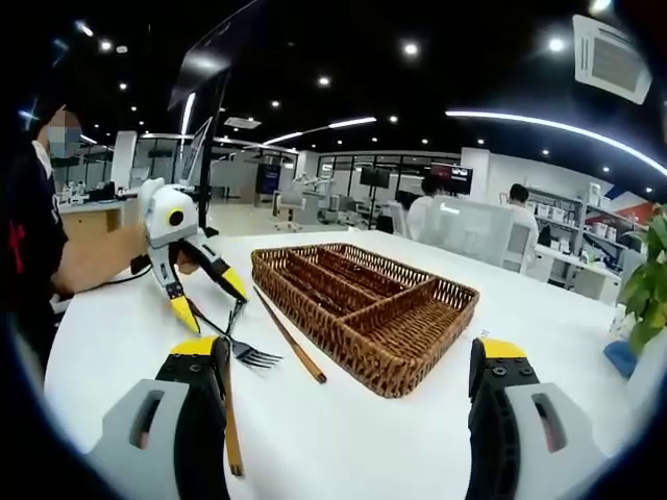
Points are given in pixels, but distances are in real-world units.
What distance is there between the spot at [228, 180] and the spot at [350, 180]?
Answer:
Estimated: 3263 millimetres.
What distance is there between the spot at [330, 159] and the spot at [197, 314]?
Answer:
Estimated: 5938 millimetres.
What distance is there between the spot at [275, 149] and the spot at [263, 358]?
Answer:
Estimated: 6056 millimetres.
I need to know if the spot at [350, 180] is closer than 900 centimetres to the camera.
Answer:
Yes.
